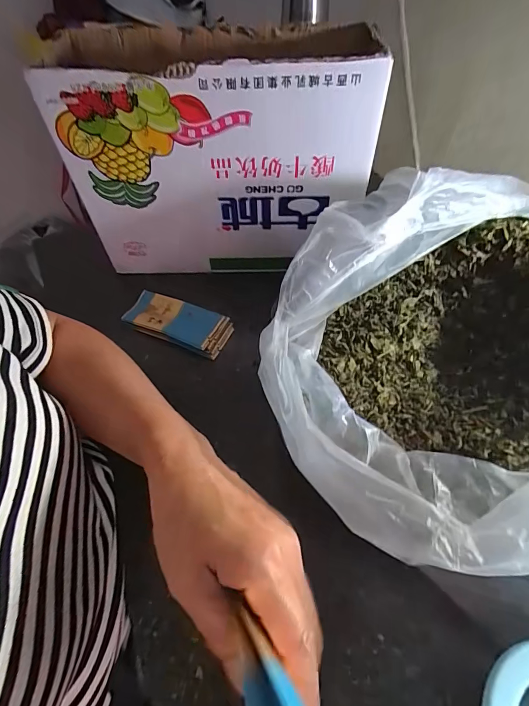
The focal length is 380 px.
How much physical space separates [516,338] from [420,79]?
1.164 ft

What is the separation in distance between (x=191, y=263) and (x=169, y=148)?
0.163 m

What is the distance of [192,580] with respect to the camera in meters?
0.200

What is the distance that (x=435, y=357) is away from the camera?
1.215 feet

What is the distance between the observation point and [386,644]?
29.7cm

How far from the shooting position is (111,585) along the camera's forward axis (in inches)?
12.60

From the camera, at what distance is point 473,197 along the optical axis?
1.130 feet

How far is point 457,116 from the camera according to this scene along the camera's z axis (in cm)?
53.8

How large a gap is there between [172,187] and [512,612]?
0.506 m

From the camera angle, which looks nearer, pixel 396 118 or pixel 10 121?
pixel 396 118

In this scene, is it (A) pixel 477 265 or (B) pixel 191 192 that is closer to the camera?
(A) pixel 477 265

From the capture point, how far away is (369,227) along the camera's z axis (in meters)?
0.336

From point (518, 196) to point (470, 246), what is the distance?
0.077 meters

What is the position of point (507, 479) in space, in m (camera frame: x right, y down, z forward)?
(0.155, 0.081, 0.240)

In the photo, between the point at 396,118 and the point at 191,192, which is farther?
the point at 396,118

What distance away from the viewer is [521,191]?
0.369 m

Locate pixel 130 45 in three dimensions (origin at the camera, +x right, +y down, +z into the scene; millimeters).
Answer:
(-150, -344, 422)

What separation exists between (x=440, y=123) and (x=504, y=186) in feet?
0.919

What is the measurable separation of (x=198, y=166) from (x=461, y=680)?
533 millimetres

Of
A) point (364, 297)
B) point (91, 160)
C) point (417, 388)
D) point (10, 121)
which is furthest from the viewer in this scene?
point (10, 121)

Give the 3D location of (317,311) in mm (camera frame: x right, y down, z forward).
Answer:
(50, -39, 354)

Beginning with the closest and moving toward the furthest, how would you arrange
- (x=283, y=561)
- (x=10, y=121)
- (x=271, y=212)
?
1. (x=283, y=561)
2. (x=271, y=212)
3. (x=10, y=121)

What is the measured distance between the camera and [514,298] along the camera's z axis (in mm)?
344
